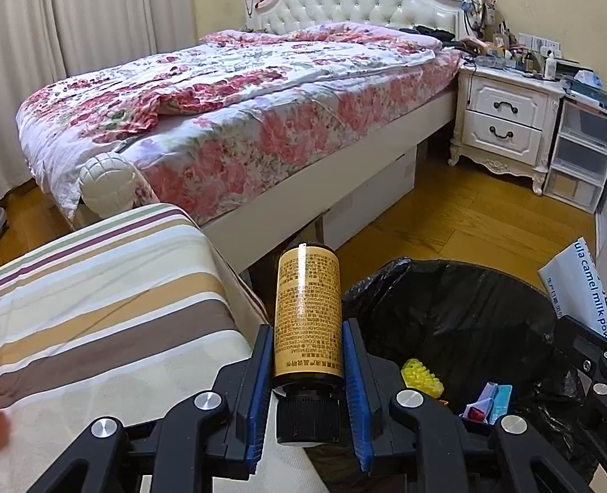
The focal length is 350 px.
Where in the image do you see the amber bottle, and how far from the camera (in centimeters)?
(307, 321), 10.8 centimeters

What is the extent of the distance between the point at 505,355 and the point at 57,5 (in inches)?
121.92

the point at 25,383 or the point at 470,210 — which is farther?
the point at 470,210

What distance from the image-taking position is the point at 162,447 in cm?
5.9

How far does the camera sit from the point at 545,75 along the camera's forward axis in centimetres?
126.4

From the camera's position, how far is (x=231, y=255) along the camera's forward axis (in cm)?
78.1

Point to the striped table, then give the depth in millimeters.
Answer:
(77, 321), 209 millimeters

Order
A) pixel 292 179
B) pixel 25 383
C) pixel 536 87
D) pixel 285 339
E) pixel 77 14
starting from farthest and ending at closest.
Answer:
pixel 77 14 → pixel 536 87 → pixel 292 179 → pixel 25 383 → pixel 285 339

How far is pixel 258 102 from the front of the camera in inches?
27.49

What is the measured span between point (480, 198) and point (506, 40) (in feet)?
3.08

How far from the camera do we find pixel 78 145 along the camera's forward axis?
1.663 feet

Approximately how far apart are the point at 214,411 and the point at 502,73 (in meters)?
1.74

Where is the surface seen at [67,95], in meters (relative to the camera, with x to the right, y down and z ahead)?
(-1.164, -0.744, 1.294)

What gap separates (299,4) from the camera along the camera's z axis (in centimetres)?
208.3

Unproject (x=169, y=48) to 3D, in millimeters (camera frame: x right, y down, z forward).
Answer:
(-1190, -1757, 2540)

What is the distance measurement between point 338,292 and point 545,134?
1689 mm

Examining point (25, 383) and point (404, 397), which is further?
point (25, 383)

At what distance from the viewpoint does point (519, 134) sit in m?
1.35

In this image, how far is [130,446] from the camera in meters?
0.06
